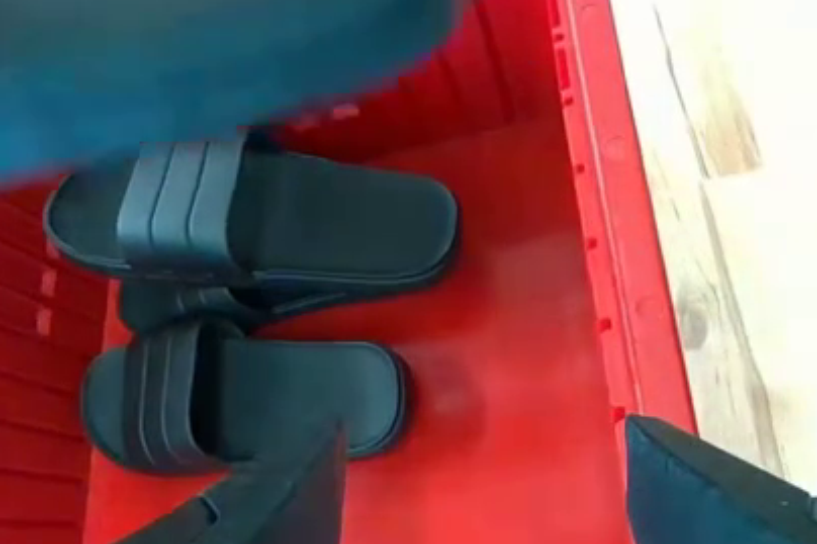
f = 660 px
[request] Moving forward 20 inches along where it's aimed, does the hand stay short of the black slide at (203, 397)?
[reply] no
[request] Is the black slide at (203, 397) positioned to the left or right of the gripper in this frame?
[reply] Left, no doubt.
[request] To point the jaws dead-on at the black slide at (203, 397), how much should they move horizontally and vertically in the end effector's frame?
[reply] Move the gripper 6.7 inches left and 5.5 inches down.
